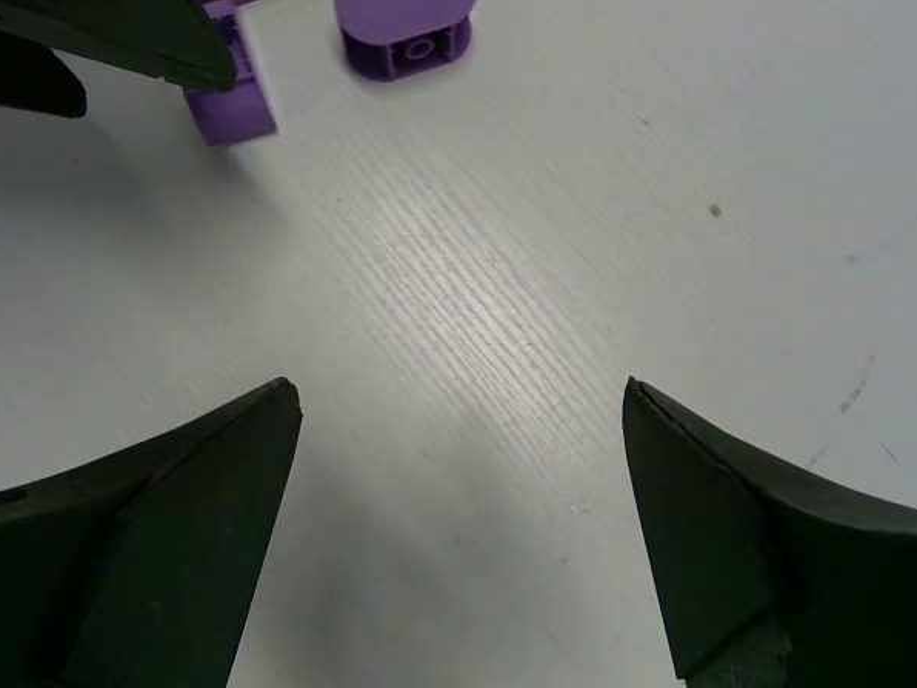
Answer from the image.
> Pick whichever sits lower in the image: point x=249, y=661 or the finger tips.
Point x=249, y=661.
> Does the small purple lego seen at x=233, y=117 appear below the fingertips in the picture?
No.
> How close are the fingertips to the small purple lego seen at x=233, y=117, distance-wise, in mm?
188 mm.
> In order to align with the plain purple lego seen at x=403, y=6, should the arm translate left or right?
Left.
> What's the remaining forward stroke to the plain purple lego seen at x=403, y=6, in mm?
190 mm.
